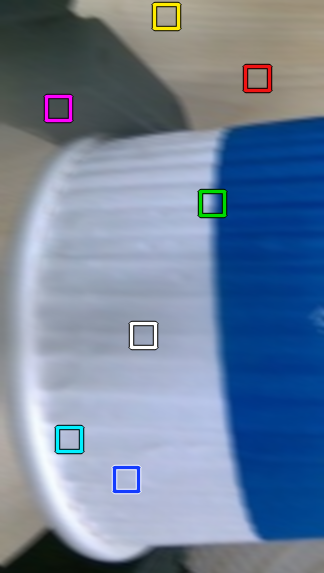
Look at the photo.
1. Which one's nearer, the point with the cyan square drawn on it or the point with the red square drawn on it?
The point with the cyan square drawn on it
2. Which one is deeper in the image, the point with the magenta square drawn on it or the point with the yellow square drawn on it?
The point with the yellow square drawn on it
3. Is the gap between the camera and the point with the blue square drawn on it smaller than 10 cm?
Yes
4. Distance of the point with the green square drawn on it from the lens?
6 cm
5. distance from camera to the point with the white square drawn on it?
6 cm
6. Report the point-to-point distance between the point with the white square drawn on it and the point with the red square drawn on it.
20 cm
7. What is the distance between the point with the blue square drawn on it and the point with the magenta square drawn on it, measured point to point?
6 cm
